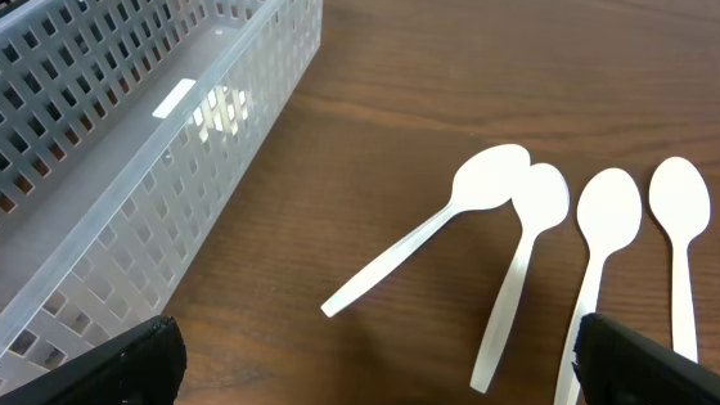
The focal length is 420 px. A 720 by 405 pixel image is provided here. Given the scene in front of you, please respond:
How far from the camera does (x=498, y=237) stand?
249 mm

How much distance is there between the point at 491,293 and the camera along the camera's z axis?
0.743 ft

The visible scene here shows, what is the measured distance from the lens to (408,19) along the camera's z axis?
392mm

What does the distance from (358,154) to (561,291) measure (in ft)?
0.492

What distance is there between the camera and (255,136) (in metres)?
0.264

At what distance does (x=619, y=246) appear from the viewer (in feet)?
0.817

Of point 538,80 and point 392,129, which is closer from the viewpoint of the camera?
point 392,129

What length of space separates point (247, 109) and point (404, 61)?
16.7 cm

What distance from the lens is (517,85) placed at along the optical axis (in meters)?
0.340

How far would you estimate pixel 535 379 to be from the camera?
20.0 centimetres

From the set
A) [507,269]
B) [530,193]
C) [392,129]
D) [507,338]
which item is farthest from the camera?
[392,129]

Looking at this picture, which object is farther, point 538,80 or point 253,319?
point 538,80

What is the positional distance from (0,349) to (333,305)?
132 millimetres

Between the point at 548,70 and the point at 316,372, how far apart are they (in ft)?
1.021

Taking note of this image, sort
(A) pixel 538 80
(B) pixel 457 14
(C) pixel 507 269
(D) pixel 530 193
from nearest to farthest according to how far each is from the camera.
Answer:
(C) pixel 507 269 → (D) pixel 530 193 → (A) pixel 538 80 → (B) pixel 457 14

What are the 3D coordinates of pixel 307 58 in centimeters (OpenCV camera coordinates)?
(-4.1, -11.5, 33.2)

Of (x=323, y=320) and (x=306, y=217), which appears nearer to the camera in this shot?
(x=323, y=320)

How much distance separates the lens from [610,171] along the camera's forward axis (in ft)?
0.938

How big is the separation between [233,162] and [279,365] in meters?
0.115

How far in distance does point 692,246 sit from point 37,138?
1.310 ft

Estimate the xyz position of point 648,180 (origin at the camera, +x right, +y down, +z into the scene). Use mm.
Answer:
(202, -15, 284)

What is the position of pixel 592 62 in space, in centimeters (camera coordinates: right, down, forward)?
(21.0, -12.7, 36.7)

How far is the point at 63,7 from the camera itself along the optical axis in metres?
0.238
